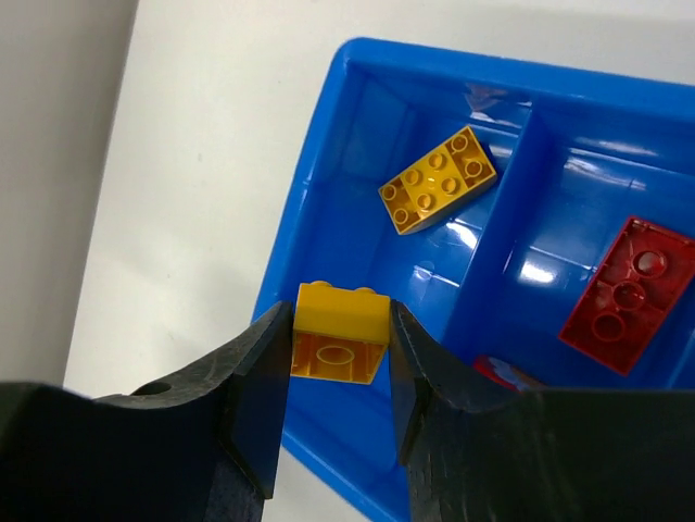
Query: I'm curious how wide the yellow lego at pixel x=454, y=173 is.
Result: About 34 millimetres.
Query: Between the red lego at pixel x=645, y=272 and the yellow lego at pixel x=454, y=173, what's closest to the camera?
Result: The red lego.
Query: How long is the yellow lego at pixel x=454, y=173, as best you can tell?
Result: About 61 millimetres.
